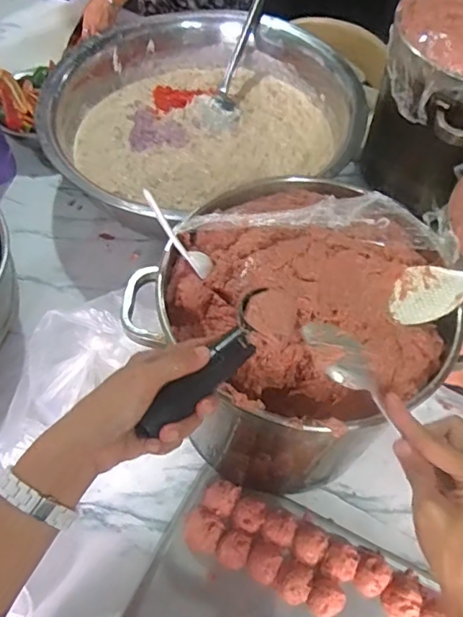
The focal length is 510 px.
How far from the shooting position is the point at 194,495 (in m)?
0.691

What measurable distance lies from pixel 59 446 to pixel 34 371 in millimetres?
335

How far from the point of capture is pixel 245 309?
16.03 inches

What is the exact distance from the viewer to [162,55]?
3.412 feet

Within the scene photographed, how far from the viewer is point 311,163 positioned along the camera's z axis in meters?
0.921

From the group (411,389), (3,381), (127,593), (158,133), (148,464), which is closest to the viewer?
(411,389)

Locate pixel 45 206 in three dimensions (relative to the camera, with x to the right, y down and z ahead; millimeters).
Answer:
(-364, -196, 997)

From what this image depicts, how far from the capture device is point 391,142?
945 mm

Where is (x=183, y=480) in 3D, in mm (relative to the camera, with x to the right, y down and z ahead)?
(-67, 239, 703)

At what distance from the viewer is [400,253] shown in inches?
21.74

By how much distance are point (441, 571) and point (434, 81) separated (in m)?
0.674

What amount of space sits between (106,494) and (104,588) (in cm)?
11.4

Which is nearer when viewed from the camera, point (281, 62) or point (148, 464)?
point (148, 464)

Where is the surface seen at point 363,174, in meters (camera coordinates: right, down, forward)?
(0.259, -0.261, 1.022)

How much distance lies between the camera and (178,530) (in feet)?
2.186

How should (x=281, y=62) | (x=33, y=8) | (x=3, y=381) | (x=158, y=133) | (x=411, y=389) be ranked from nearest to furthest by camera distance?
(x=411, y=389) → (x=3, y=381) → (x=158, y=133) → (x=281, y=62) → (x=33, y=8)

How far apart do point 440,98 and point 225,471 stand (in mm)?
633

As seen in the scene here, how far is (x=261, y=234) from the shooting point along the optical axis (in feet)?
1.841

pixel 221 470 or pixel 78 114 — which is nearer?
pixel 221 470

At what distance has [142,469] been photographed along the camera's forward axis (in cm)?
70.5

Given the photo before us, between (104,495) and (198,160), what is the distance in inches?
22.88

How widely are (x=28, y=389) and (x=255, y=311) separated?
1.237 feet

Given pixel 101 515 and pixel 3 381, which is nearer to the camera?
pixel 101 515
